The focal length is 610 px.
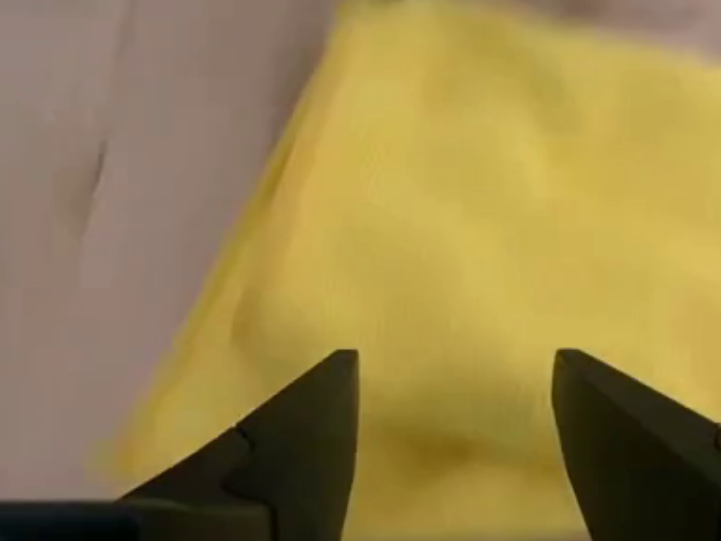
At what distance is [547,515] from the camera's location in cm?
13.4

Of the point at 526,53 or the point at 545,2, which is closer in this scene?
the point at 526,53

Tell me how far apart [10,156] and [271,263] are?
3.54 inches

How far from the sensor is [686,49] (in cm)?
19.1

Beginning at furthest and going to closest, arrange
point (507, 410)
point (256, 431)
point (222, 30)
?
point (222, 30), point (507, 410), point (256, 431)

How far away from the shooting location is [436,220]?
0.482 ft

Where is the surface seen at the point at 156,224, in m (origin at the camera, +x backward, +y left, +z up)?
(-0.171, 0.055, 0.013)

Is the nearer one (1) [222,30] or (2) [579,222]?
(2) [579,222]

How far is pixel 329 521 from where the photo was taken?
3.27 inches

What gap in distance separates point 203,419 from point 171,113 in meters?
0.092

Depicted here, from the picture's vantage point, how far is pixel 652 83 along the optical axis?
164 mm

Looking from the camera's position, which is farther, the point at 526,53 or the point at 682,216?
the point at 526,53

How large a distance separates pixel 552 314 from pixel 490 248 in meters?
0.021

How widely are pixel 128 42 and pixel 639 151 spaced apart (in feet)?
0.512

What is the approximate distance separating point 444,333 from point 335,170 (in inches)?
1.97

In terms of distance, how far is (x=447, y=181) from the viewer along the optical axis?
0.502ft

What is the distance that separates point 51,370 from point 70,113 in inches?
3.03

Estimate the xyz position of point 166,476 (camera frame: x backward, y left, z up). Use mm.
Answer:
(-65, 20, -21)

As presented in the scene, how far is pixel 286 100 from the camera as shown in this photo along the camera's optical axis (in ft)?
0.609

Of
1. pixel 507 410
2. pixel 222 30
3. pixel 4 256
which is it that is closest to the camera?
pixel 507 410

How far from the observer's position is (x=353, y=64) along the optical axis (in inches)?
6.67

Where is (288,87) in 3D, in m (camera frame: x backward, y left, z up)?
(-0.188, 0.022, 0.056)

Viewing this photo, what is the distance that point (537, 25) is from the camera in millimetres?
174
